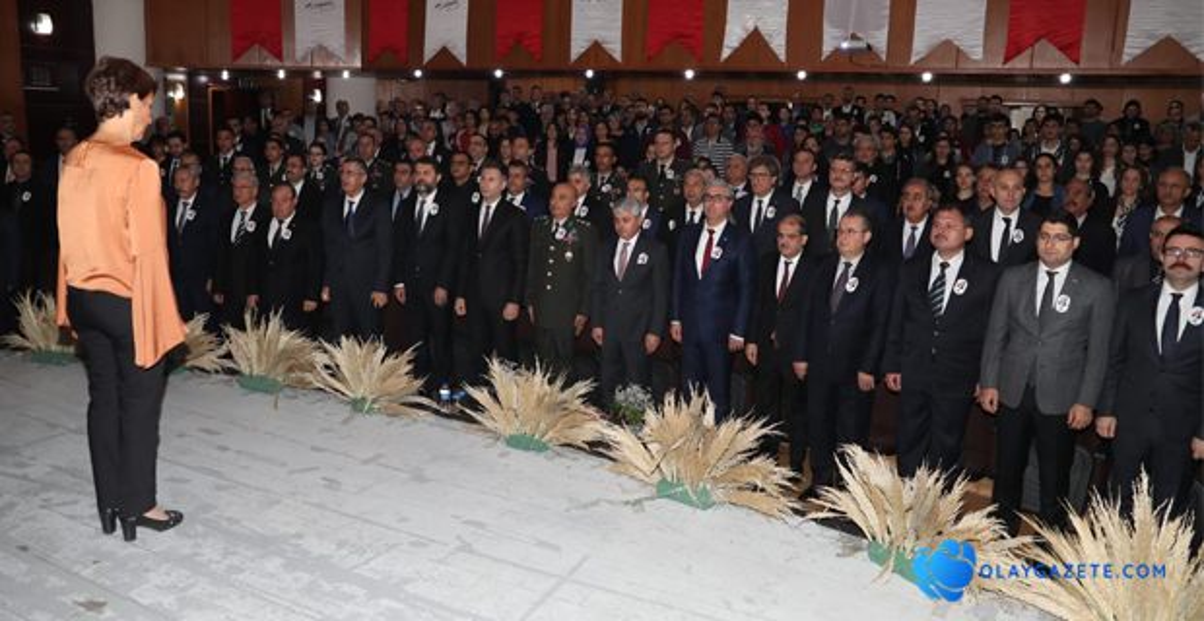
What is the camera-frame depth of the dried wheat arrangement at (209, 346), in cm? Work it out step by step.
Edges: (206, 313), (206, 372)
Physical size parallel to the image plane: about 27.0 cm
Size in pixels = 372 - 313 = 59 px
Focal length: about 930 px
Distance = focal length * physical size / size in pixels = 930 * 27.0 / 59 = 425.6 cm
